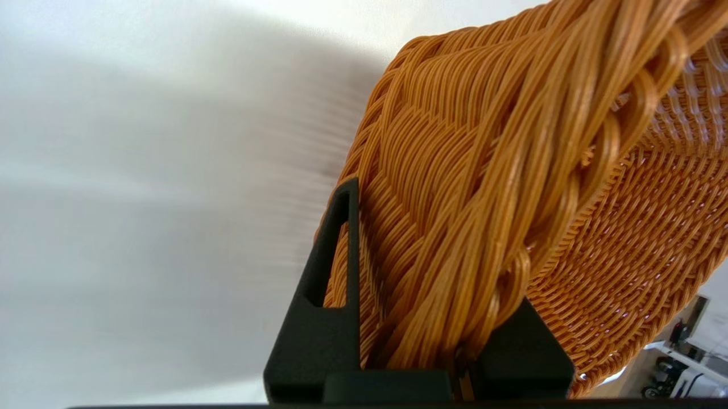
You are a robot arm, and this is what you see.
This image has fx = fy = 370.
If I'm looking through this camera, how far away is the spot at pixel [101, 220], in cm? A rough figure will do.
15 cm from the camera.
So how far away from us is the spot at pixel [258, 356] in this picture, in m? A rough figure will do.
That's 0.21 m.
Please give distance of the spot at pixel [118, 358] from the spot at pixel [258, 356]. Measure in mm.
Just about 71 mm.
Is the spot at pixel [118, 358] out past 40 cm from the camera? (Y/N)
N
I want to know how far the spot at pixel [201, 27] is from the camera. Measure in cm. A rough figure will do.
The camera is 14 cm from the spot at pixel [201, 27].
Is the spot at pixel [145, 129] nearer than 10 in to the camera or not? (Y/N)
Y
